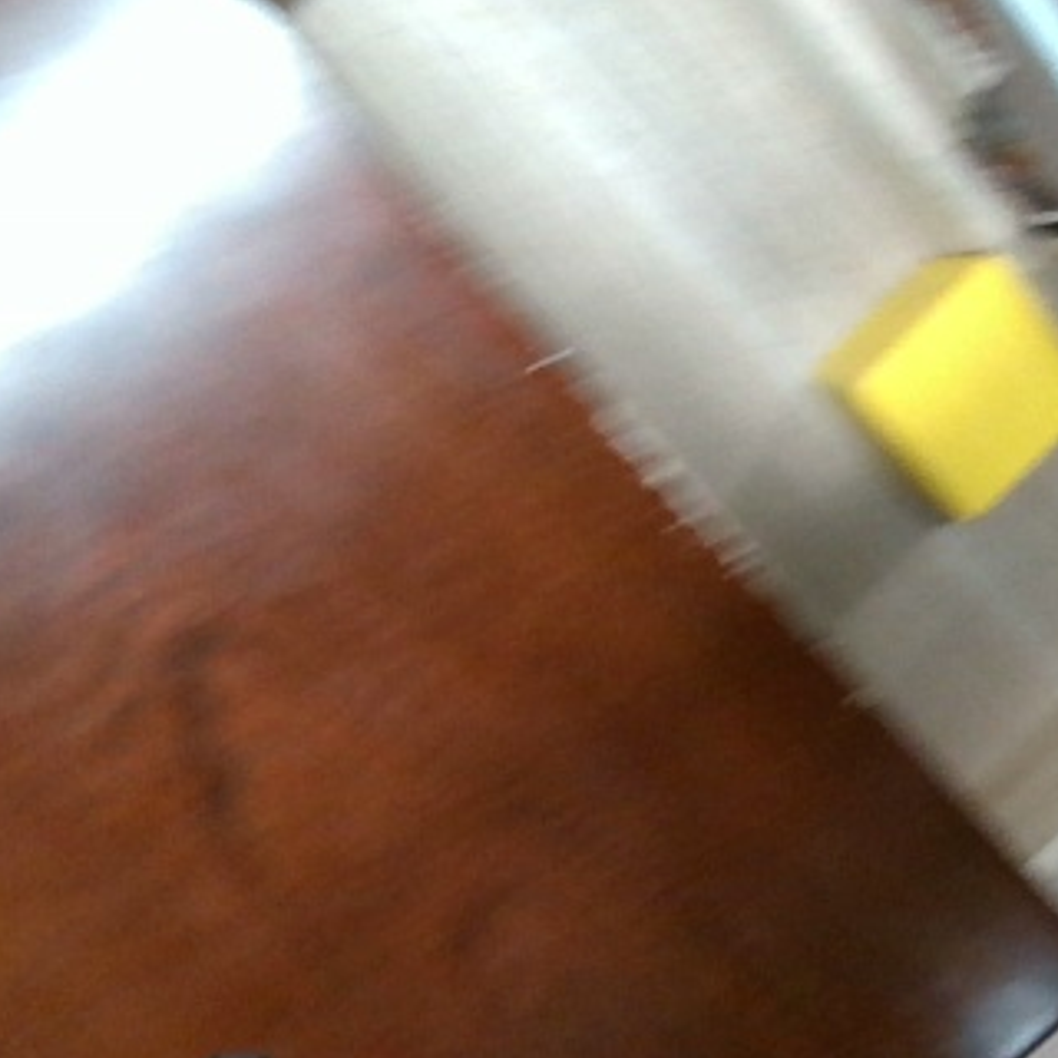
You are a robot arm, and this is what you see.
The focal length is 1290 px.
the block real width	5.5 cm
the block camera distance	33.6 cm
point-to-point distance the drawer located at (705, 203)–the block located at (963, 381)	8.8 cm
